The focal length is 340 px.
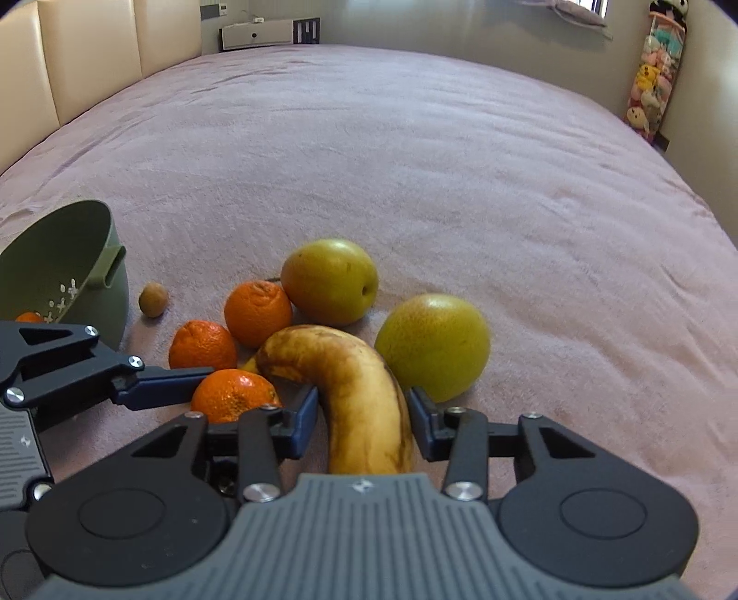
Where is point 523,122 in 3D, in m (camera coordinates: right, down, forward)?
(0.337, -0.400, 0.597)

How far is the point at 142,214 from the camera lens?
33.6 cm

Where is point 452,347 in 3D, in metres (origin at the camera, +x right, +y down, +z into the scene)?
(0.048, 0.020, 0.183)

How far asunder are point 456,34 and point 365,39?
0.567m

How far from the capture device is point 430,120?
1.754ft

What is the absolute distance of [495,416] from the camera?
8.06 inches

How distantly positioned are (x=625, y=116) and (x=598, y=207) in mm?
2096

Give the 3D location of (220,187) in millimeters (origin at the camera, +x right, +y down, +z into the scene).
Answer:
(-172, -147, 369)

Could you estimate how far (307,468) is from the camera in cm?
17.5

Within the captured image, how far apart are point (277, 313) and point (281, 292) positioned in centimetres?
1.9

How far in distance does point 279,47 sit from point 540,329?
160.3 cm

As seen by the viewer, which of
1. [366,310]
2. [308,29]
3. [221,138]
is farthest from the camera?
[308,29]

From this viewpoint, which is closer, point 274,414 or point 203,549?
point 203,549

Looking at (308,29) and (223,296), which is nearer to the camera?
(223,296)

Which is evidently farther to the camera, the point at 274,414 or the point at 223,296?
the point at 223,296

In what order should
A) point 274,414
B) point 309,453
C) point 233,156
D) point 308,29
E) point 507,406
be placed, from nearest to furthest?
point 274,414 → point 309,453 → point 507,406 → point 233,156 → point 308,29

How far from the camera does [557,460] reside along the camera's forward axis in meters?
0.063

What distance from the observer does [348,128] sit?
48.9cm

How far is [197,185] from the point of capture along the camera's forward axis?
0.373 metres

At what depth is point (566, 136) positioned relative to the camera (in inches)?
22.96

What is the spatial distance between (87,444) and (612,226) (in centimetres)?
59.2

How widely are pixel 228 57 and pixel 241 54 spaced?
0.203ft

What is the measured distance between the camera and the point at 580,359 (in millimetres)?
229
